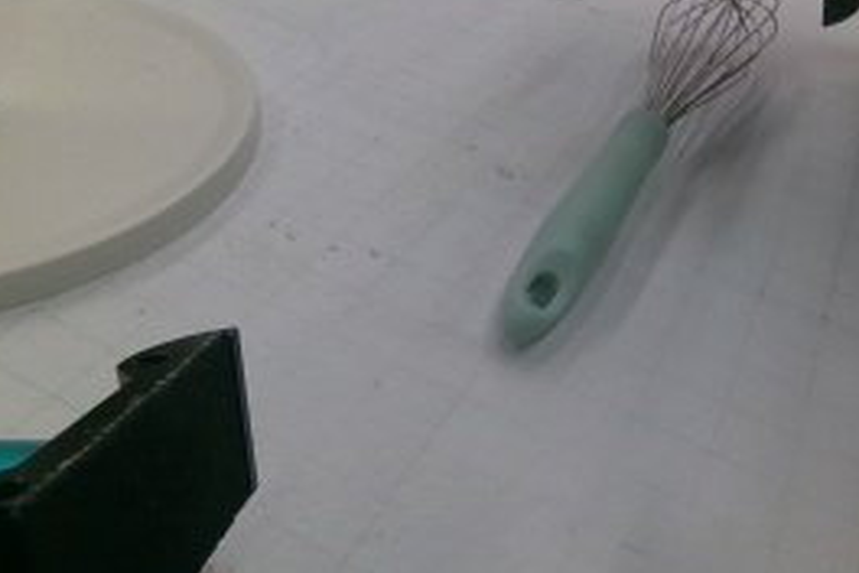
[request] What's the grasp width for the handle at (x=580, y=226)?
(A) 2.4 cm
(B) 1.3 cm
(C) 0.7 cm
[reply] A
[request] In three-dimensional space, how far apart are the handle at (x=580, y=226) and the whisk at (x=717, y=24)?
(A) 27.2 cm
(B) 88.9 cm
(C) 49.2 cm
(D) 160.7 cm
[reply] A
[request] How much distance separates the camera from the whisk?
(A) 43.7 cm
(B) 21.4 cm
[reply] A
